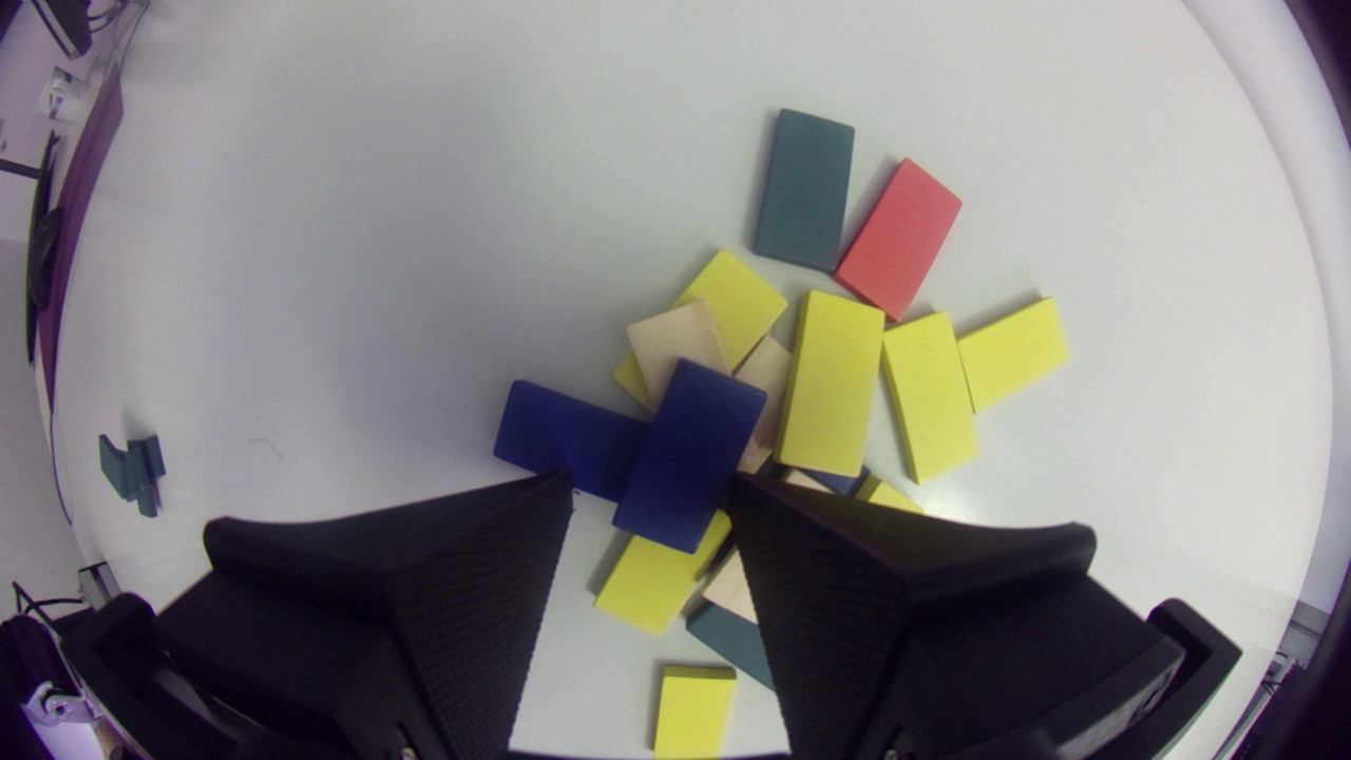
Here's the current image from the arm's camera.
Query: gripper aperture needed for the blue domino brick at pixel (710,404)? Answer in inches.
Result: Just about 0.8 in.
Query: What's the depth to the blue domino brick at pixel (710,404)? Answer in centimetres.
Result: 10.4 cm, roughly.
